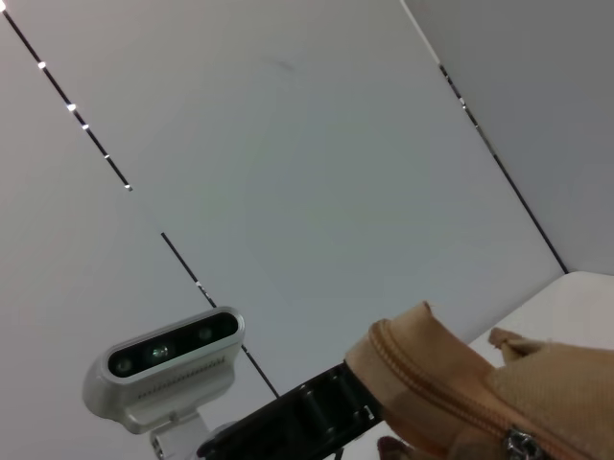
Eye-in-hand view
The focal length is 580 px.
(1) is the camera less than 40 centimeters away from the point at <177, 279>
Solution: no
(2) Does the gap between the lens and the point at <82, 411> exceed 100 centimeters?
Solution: no
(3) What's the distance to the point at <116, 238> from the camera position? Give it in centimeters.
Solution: Maybe 68.9 centimeters.
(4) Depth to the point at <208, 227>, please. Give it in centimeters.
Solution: Depth: 70.8 centimeters.
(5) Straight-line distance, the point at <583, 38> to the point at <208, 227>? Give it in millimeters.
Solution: Straight line: 447 millimeters.
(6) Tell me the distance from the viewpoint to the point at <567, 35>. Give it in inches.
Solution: About 21.8 inches from the camera.
